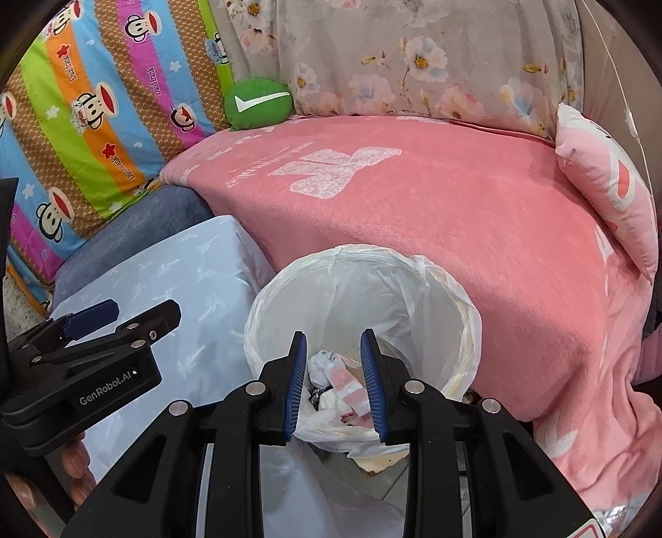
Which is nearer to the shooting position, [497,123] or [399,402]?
[399,402]

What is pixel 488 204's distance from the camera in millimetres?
343

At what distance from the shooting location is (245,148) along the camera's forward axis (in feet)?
2.55

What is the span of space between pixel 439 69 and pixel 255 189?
703 mm

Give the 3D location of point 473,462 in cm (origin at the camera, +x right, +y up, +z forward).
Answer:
(4.4, -5.8, 5.5)

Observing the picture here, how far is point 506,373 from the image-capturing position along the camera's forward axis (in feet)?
0.91

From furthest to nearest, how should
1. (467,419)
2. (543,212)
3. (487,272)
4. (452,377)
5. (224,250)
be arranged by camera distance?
(224,250) → (543,212) → (487,272) → (452,377) → (467,419)

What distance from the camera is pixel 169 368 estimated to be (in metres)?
0.27

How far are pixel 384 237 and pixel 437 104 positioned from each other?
71.1 centimetres

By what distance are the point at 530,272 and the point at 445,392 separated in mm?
182

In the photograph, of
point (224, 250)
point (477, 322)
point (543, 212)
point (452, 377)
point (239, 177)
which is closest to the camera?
point (452, 377)

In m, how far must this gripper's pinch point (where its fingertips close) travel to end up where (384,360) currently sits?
0.04

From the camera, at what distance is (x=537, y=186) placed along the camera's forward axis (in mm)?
356

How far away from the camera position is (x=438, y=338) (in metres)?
0.31

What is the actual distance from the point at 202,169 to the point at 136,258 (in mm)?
380

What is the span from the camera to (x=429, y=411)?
0.07 m

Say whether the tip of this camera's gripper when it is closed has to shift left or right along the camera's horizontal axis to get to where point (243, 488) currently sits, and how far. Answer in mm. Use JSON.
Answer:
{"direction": "left", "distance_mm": 22}

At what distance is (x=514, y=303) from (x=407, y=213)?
0.20 metres

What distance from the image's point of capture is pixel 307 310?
381 millimetres

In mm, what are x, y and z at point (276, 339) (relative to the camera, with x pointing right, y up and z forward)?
(-75, -81, 330)

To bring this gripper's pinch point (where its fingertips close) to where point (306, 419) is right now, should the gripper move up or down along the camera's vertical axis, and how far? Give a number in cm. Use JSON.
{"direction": "down", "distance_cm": 8.6}

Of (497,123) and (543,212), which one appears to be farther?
(497,123)

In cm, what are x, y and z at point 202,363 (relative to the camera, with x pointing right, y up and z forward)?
(-15.9, -10.4, 27.1)

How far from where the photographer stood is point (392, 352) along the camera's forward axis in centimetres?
44.8

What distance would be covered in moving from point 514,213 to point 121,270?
81.3 cm

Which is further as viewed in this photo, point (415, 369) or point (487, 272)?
point (415, 369)

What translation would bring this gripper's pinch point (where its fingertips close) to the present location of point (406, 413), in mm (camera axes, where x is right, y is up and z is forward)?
(23, -7, -56)
